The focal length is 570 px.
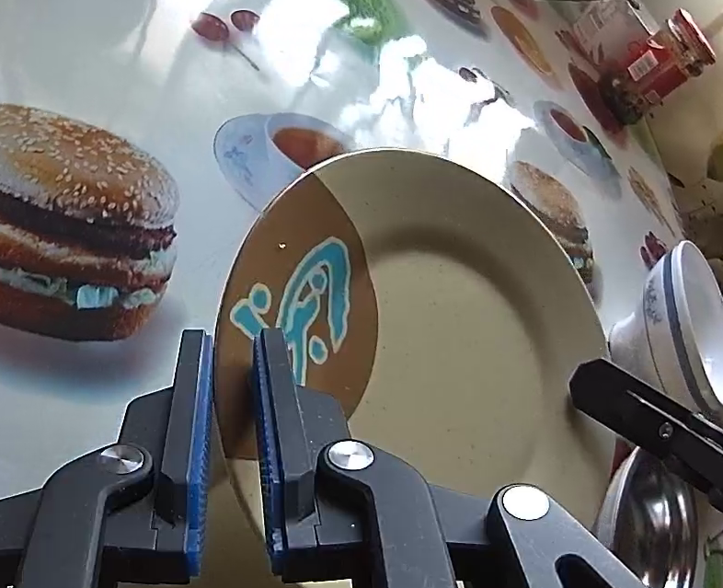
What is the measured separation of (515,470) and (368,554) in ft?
0.38

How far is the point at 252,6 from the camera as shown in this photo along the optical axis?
0.26 m

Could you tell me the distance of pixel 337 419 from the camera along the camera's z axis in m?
0.10

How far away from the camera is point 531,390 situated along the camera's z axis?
0.602 ft

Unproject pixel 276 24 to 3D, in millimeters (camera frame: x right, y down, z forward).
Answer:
(-40, -138, 264)

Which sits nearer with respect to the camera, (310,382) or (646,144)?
(310,382)

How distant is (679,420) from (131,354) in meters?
0.18

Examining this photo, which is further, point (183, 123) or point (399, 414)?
point (183, 123)

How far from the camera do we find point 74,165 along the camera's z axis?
175 mm

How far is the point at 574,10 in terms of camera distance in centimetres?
62.7

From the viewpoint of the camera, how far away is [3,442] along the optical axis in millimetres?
136

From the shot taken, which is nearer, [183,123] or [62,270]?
[62,270]

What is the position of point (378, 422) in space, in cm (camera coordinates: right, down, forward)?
(0.6, 3.5, 15.2)

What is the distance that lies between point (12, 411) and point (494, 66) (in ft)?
1.28

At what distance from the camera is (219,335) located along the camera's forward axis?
12.1cm

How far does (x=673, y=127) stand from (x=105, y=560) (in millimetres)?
798

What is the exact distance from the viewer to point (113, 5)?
0.673ft
